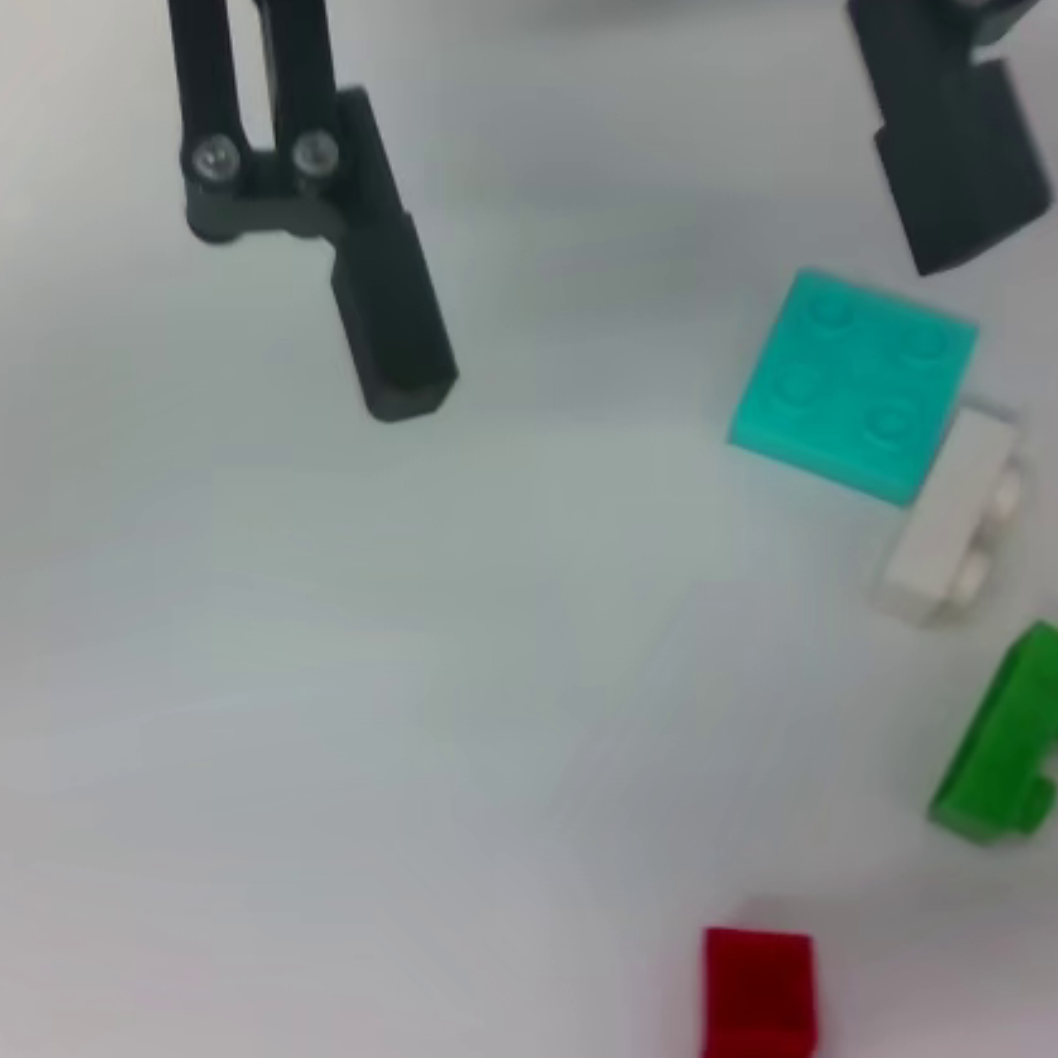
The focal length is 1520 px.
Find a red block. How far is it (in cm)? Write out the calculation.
Position in the image: (753, 1001)
Edge pixels: (703, 1008), (816, 1008)
Span in the image = 816 − 703 = 113 px
Real span ≈ 1.6 cm
Depth = focal length × real span ÷ span in the image = 1520 × 1.6 ÷ 113 = 21.5 cm
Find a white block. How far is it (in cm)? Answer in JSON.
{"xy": [953, 526], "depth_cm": 24.4}
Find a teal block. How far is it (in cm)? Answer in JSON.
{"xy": [854, 385], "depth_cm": 25.6}
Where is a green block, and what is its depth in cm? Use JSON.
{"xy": [1011, 731], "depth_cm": 22.9}
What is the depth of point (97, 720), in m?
0.258
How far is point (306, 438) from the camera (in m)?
0.273
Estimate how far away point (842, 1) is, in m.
0.294
